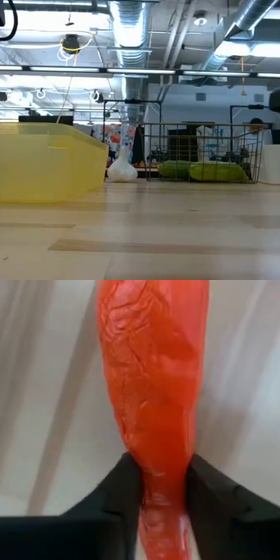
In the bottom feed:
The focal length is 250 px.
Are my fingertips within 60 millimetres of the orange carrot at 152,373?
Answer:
yes
